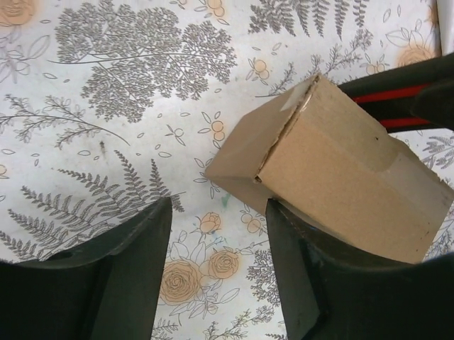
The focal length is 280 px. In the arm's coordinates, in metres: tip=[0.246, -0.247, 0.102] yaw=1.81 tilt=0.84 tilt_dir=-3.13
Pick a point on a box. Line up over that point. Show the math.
Box: at (309, 150)
Spot straight below the gripper: (196, 187)
Gap right in the picture ≈ 0.038 m
Gap up in the picture ≈ 0.030 m
Picture right, in the arm's axes = (cos(yaw), sin(yaw)) = (cos(1.81), sin(1.81)) = (-0.237, 0.972)
Picture up, in the arm's axes = (-sin(yaw), cos(yaw)) = (-0.972, -0.237)
Move = gap right · picture right + gap up · picture up = 0.038 · (-0.237, 0.972) + 0.030 · (-0.972, -0.237) = (-0.038, 0.030) m
New position = tip + move = (0.246, -0.247) + (-0.038, 0.030) = (0.208, -0.217) m
Length of the move = √((-0.038)² + 0.030²) = 0.048 m
Lined up before moving (within 0.02 m)? 0.048 ≥ 0.02, so no
